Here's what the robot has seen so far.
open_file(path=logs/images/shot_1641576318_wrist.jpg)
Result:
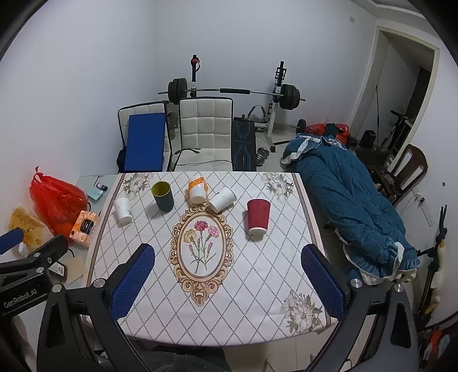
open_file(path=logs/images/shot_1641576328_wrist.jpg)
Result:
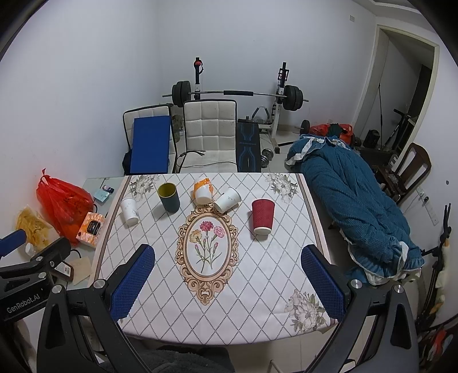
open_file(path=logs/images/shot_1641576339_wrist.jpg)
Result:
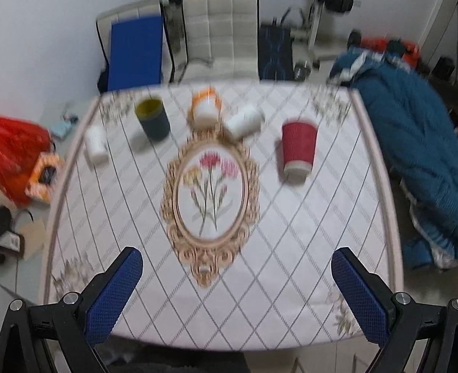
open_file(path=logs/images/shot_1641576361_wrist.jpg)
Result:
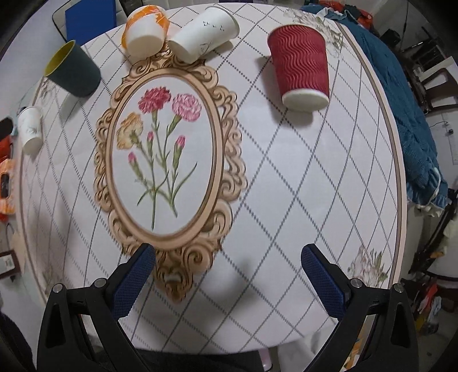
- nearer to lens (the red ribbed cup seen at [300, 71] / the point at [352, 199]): the red ribbed cup seen at [300, 71]
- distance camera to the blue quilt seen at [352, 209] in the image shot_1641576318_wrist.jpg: 4 ft
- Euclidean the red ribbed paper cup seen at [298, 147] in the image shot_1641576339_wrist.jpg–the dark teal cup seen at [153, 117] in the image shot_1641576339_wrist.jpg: 1 ft
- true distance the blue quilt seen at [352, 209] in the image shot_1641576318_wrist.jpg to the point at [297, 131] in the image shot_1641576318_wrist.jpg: 6 ft
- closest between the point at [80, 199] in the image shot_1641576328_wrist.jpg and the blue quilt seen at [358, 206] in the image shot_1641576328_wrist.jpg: the point at [80, 199] in the image shot_1641576328_wrist.jpg
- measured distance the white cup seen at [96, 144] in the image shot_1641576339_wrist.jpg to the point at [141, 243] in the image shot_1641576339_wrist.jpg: 1 ft
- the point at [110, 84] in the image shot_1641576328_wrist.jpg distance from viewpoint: 3 ft
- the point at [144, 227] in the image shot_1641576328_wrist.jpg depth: 2 ft
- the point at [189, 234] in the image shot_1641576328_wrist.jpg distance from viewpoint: 2 ft
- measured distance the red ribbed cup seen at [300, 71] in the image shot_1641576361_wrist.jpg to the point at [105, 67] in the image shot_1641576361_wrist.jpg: 1 ft
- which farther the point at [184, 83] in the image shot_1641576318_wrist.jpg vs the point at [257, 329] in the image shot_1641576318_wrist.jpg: the point at [184, 83] in the image shot_1641576318_wrist.jpg
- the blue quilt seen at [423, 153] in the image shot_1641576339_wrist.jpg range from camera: 3 ft
